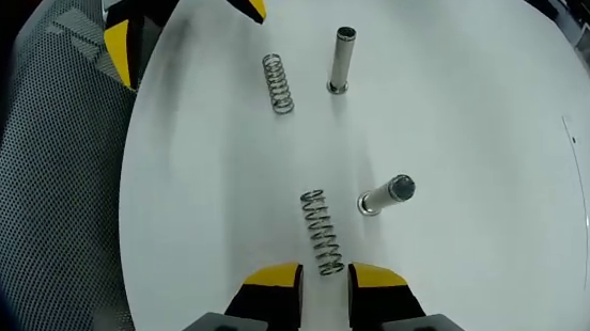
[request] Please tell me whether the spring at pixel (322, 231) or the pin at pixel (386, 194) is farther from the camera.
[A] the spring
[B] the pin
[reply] A
